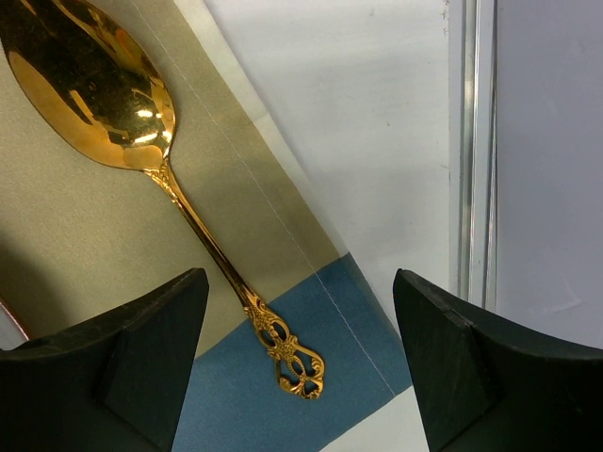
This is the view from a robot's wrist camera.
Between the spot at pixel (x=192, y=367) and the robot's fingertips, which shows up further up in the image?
the robot's fingertips
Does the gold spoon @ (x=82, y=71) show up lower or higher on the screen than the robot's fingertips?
higher
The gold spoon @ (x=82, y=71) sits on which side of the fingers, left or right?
left
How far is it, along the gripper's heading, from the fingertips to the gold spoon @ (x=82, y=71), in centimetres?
3.3
